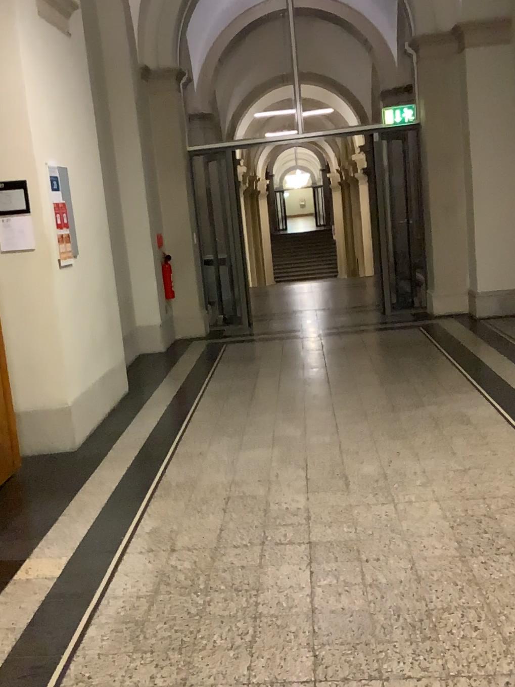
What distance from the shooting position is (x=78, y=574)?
331 centimetres

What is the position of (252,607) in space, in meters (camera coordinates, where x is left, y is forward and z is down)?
(0.02, 2.93, 0.95)

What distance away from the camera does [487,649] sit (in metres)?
2.54

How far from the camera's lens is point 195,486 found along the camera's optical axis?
13.9 feet

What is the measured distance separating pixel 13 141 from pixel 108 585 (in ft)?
9.49

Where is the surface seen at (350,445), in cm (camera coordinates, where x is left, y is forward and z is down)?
(-54, 472, 59)

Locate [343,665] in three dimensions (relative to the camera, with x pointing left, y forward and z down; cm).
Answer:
(-26, 253, 99)

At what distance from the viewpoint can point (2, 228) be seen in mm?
4791

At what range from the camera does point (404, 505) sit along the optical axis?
375 cm

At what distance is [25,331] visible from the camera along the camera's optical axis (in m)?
4.92

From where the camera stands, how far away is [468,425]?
4.88 meters

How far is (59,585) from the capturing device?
322cm

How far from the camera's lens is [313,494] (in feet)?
13.1
